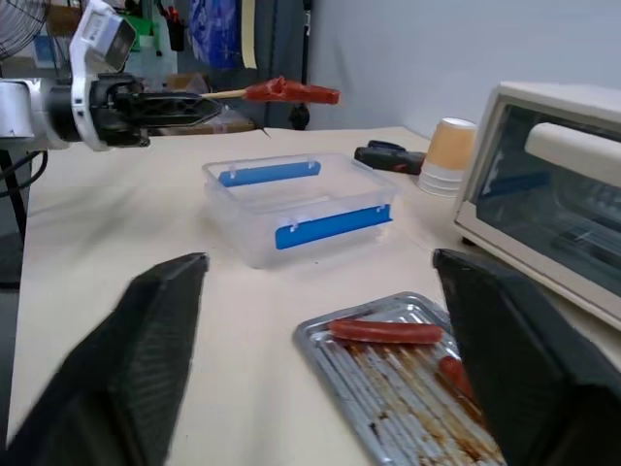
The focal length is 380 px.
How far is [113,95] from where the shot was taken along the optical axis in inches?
12.64

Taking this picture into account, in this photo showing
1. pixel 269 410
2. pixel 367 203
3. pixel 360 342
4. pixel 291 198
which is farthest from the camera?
pixel 291 198

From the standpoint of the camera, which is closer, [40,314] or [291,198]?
[40,314]

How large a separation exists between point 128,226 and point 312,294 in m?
0.23

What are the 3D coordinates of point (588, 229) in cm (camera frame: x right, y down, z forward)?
(27.6, -0.2, 36.9)

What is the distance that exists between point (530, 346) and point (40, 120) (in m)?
0.38

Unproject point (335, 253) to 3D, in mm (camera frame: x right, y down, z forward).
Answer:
(34, 25, 428)

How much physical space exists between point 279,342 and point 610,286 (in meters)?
0.31

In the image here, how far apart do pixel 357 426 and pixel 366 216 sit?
231mm

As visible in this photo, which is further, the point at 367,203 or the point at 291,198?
the point at 291,198

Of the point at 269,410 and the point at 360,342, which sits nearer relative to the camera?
the point at 269,410

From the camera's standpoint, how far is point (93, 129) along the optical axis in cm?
32.3

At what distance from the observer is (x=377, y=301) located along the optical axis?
351mm

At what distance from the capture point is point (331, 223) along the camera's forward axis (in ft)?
1.30

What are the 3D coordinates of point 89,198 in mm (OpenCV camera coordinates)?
(-274, -42, 484)

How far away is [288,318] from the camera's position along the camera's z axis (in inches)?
12.93

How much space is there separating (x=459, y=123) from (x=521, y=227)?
25.3cm

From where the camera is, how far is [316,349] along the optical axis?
30.0 centimetres

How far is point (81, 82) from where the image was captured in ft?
1.03

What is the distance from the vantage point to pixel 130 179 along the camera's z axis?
0.54 metres

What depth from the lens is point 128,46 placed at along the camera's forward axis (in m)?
0.35

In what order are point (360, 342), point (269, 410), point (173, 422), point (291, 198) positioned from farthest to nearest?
point (291, 198) → point (360, 342) → point (269, 410) → point (173, 422)

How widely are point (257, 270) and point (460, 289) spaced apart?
31.1 cm
